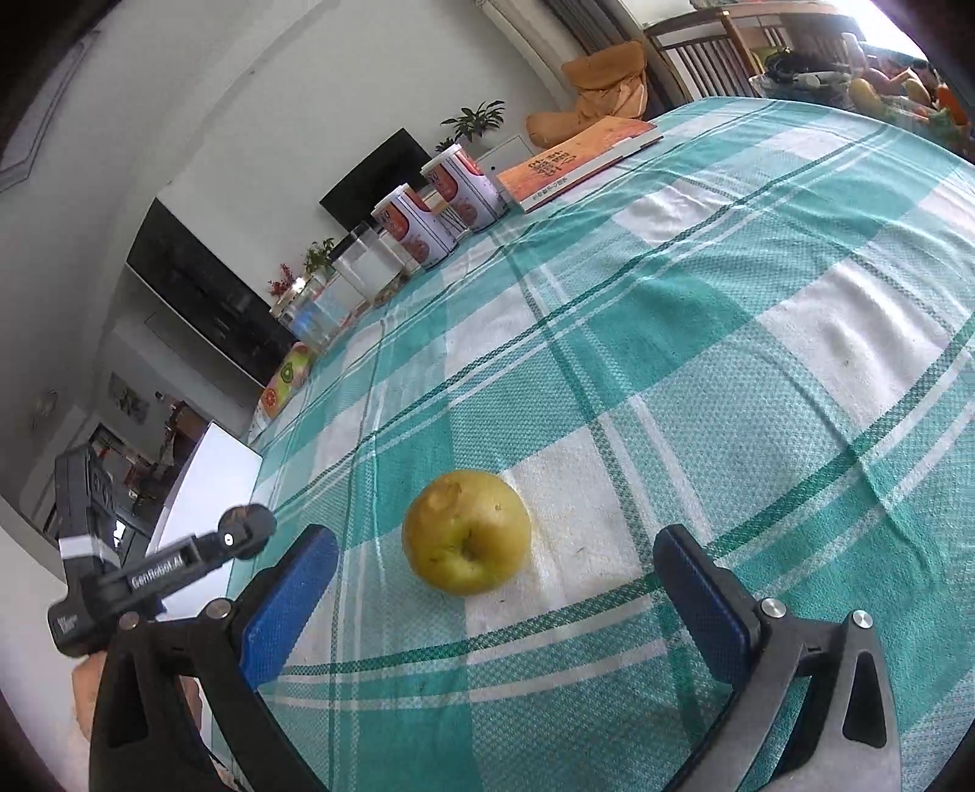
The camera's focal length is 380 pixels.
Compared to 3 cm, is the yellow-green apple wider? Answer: Yes
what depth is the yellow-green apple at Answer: About 12.0 cm
